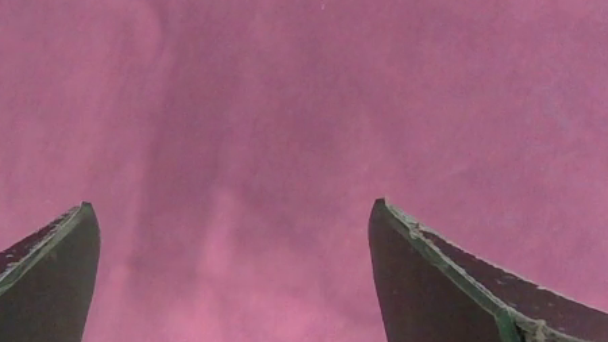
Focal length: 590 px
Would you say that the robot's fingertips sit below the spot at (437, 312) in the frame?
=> No.
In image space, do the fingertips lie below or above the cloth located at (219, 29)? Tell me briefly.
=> The fingertips appear below the cloth located at (219, 29) in the 2D image.
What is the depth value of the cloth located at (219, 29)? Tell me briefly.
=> The depth at the cloth located at (219, 29) is 7.9 inches.
